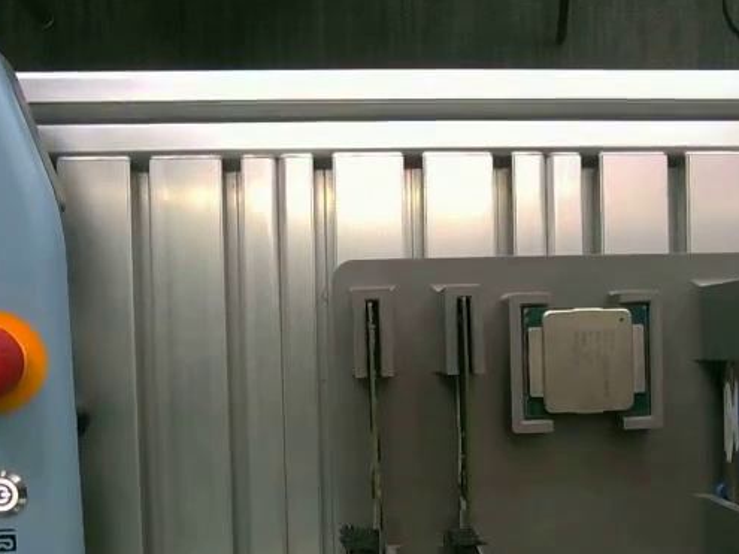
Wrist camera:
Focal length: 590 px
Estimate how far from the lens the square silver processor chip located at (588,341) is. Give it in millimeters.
242 millimeters
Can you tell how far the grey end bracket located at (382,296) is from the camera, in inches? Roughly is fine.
9 inches
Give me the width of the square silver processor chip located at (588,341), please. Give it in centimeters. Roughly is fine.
4 centimeters
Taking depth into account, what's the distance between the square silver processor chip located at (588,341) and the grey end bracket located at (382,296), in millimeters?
87 millimeters
